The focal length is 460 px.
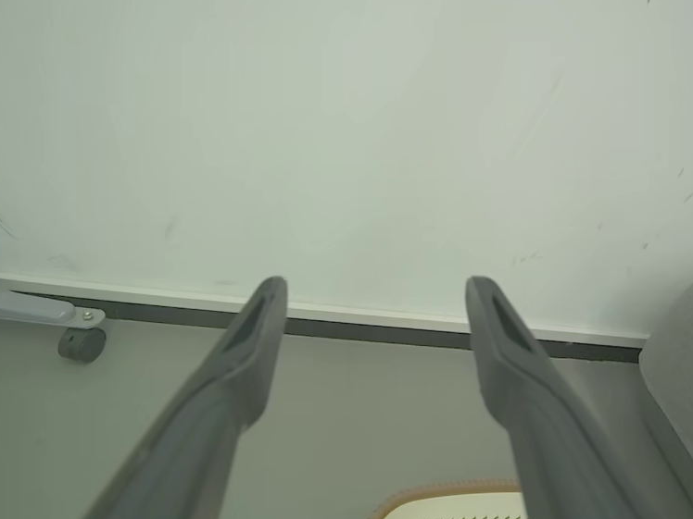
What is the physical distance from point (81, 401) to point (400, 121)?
59.8 centimetres

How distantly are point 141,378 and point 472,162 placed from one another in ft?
1.935

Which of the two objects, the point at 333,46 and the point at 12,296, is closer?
the point at 333,46

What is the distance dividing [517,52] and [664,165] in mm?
288

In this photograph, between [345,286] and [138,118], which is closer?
[138,118]

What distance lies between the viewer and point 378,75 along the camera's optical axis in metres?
0.575

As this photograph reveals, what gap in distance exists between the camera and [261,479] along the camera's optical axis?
0.598 metres

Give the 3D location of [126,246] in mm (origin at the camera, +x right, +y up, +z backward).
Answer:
(-344, 20, -727)

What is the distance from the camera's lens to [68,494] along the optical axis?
21.96 inches

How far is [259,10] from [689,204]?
0.680m

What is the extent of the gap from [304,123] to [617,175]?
0.459 m

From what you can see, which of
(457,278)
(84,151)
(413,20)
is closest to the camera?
(413,20)

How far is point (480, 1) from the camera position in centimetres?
52.4

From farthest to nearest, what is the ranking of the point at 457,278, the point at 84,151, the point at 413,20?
the point at 457,278 → the point at 84,151 → the point at 413,20

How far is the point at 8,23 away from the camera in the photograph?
21.79 inches

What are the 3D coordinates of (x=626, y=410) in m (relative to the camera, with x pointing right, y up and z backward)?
(0.468, -0.253, -0.730)

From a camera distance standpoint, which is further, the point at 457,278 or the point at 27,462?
the point at 457,278

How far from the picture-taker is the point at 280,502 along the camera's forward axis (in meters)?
0.576

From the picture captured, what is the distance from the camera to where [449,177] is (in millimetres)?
648

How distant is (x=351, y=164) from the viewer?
641 mm

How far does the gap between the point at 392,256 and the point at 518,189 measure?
0.218 m

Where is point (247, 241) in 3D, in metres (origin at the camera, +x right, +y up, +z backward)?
(-0.152, 0.027, -0.716)

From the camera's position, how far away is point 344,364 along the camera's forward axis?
2.526 ft
